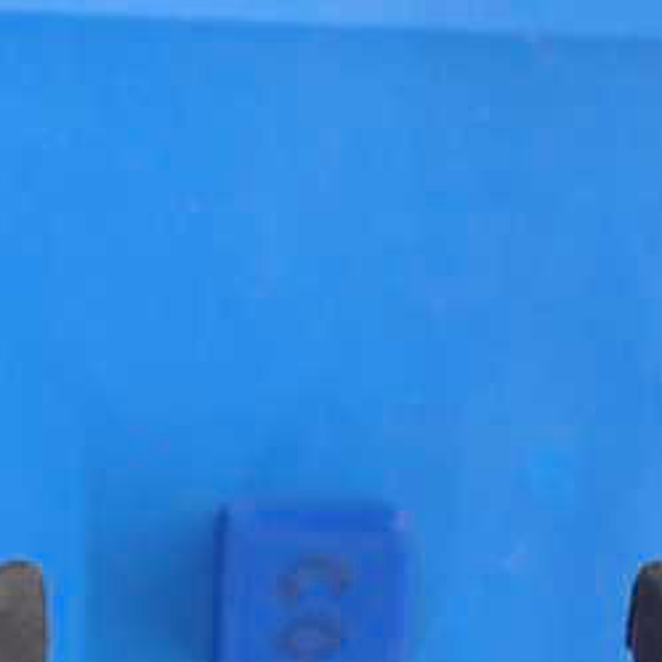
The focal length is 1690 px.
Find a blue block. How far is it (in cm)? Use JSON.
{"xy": [309, 602], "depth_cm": 31.7}
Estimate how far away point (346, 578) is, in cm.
31.8
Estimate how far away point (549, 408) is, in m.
0.364
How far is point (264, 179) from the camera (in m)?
0.361
